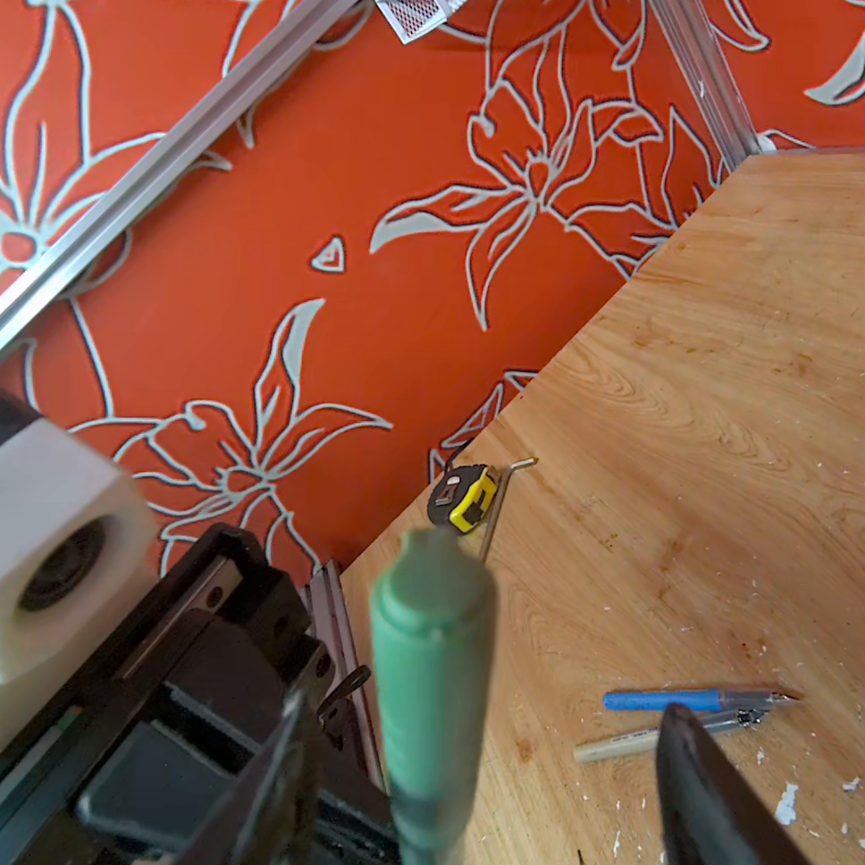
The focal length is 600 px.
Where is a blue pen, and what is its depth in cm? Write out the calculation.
Position in the image: (642, 698)
Edge pixels: (603, 701), (795, 701)
Size in pixels = 795 − 603 = 192 px
Actual size ≈ 11.7 cm
Distance = focal length × actual size ÷ size in pixels = 600 × 11.7 ÷ 192 = 36.6 cm
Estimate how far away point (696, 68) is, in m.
0.739
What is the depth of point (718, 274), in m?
0.642
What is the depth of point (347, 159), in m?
0.637
